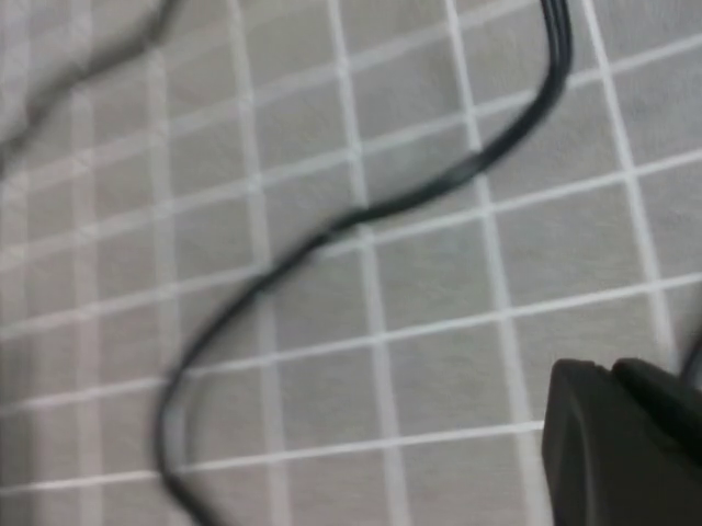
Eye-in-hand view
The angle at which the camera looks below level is 63 deg.
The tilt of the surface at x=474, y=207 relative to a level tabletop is 0 deg.
